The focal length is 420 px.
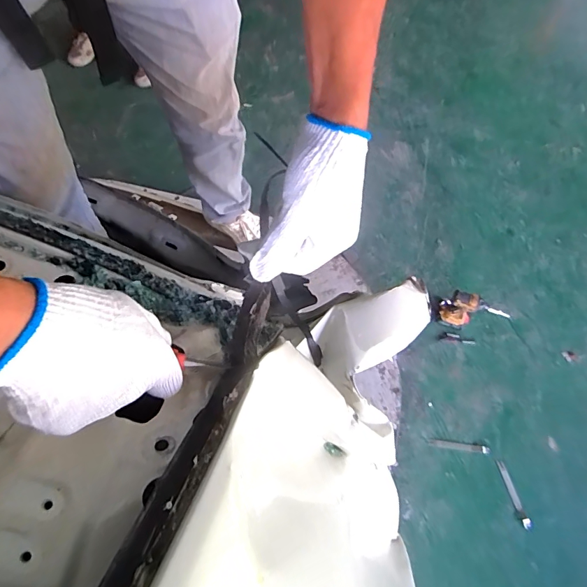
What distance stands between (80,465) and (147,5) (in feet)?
1.603

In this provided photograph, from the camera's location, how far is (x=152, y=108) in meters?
2.140

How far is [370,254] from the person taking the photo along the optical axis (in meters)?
1.878

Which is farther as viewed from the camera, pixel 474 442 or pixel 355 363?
pixel 474 442

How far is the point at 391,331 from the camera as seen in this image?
49.2 centimetres

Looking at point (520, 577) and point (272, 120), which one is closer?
point (520, 577)

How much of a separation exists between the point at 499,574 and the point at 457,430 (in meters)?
0.470

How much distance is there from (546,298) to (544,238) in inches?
11.05

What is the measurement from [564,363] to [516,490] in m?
0.549

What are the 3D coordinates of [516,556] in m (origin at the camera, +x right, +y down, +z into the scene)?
(0.766, 0.905, 1.445)

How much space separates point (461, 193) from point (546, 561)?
1516 mm

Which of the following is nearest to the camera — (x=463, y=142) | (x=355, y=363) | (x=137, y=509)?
(x=137, y=509)

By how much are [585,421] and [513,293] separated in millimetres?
563

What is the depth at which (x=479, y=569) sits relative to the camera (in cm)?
142.1

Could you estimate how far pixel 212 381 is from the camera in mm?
356

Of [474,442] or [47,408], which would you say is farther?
[474,442]

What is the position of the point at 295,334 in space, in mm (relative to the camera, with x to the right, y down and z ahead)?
(3, 45, 467)

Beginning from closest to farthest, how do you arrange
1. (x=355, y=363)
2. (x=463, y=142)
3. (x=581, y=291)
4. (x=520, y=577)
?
(x=355, y=363) < (x=520, y=577) < (x=581, y=291) < (x=463, y=142)

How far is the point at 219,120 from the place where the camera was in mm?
686

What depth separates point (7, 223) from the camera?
16.57 inches

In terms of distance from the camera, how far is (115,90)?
82.40 inches

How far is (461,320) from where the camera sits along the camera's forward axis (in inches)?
66.86

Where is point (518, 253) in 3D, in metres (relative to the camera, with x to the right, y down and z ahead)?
(1.011, -0.180, 1.883)
